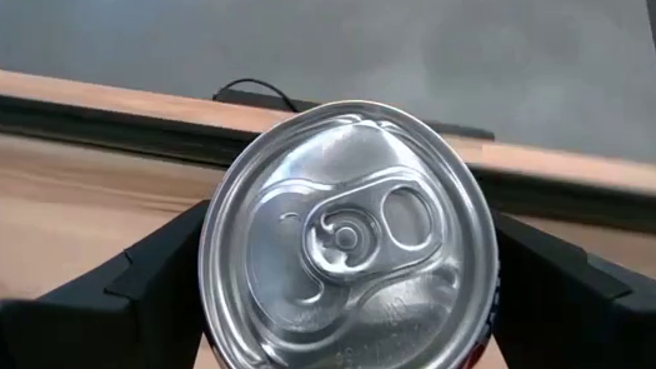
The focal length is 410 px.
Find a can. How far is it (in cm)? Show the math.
Location: (350, 268)
Edges: (201, 237), (494, 237)
Span in the image = 494 − 201 = 293 px
Actual span ≈ 5.1 cm
Distance = focal length × actual span / span in the image = 410 × 5.1 / 293 = 7.1 cm
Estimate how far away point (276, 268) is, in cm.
6.9
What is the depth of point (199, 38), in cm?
136.2
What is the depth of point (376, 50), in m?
1.313
